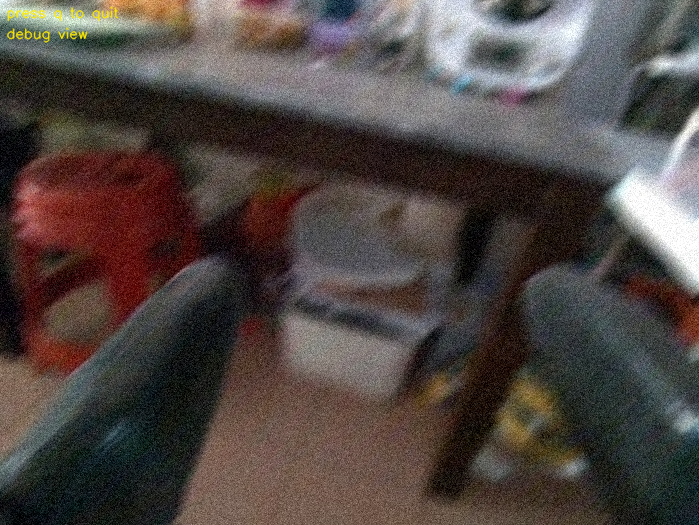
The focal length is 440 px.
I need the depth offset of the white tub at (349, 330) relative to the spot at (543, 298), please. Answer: 822mm
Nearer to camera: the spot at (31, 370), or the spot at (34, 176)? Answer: the spot at (34, 176)
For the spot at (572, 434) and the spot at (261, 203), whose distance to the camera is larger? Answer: the spot at (261, 203)
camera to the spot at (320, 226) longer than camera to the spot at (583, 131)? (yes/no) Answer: yes
